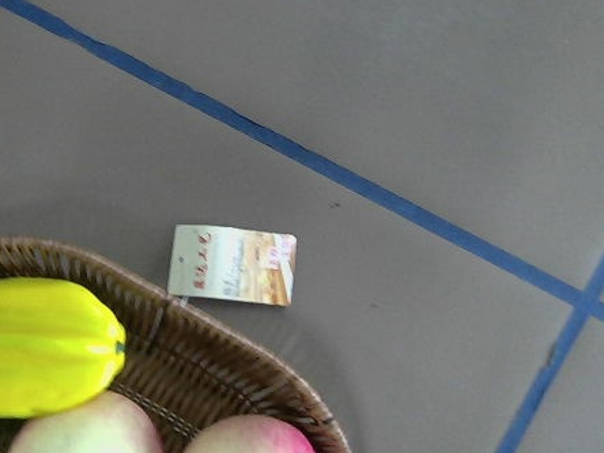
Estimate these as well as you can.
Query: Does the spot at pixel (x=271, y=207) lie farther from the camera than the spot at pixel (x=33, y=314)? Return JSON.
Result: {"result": true}
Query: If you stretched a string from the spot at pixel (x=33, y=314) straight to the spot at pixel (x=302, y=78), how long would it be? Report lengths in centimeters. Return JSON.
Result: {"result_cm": 20.3}
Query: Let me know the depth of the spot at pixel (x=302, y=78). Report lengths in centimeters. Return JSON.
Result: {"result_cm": 37.8}
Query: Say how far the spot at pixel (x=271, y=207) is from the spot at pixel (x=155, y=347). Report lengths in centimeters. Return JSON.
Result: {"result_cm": 10.6}
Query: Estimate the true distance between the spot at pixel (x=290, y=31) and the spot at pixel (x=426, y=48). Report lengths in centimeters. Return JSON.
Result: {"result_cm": 8.1}
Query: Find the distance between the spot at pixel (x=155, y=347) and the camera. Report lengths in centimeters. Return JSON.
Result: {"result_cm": 35.3}
